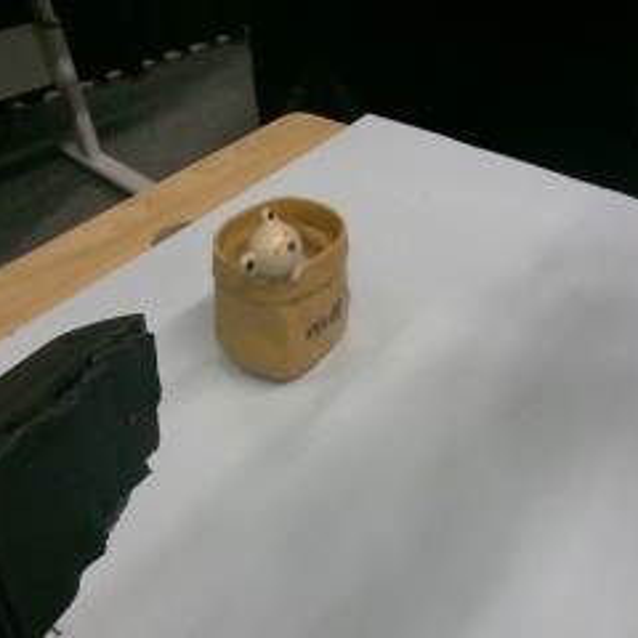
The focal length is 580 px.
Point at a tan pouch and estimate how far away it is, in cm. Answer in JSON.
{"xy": [277, 315], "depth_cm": 30.6}
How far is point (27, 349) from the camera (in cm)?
35.3
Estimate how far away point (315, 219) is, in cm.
34.5
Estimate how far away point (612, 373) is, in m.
0.354
